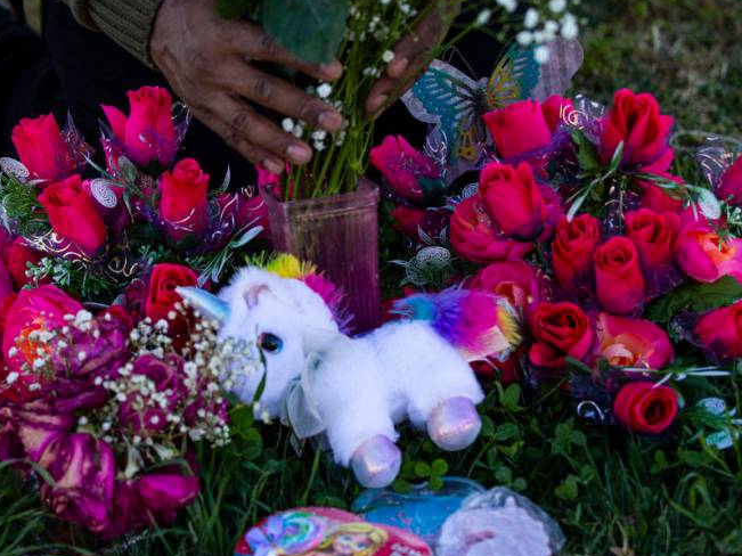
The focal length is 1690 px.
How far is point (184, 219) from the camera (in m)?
1.222
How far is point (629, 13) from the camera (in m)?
2.004
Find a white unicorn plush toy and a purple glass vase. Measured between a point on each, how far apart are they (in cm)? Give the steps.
White unicorn plush toy: at (358, 364), depth: about 111.7 cm
Purple glass vase: at (335, 244), depth: about 117.0 cm
Offset across the image: about 7.9 cm
Depth offset = 117.0 - 111.7 = 5.3 cm
Total distance = sqrt(offset across the image^2 + depth offset^2) = sqrt(7.9^2 + 5.3^2) = 9.5 cm
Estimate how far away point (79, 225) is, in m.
1.208
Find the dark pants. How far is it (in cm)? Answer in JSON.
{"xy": [79, 74], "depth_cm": 154.6}
